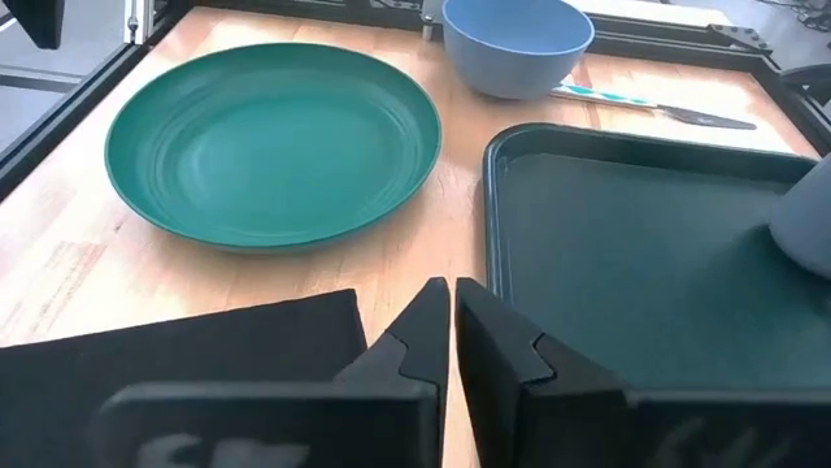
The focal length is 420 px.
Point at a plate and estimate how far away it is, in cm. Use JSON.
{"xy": [272, 137], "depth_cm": 36.7}
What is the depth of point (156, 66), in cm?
43.0
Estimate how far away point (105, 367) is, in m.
0.23
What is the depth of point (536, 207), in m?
0.34
